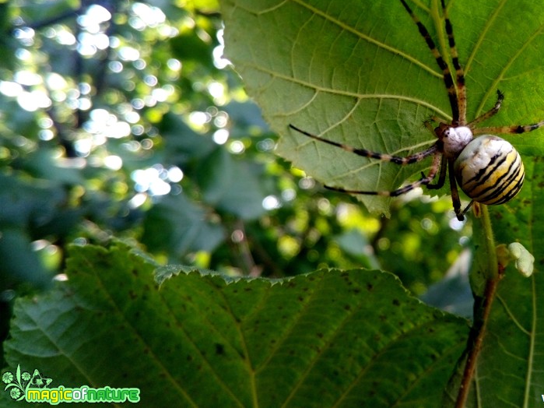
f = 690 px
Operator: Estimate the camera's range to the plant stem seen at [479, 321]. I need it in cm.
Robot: The depth is 11.1 cm.
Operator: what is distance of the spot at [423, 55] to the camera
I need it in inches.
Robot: Roughly 4.5 in.
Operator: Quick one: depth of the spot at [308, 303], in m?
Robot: Depth: 0.109 m.
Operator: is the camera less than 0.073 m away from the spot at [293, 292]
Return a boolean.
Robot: false
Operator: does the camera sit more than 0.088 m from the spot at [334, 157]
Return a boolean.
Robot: true
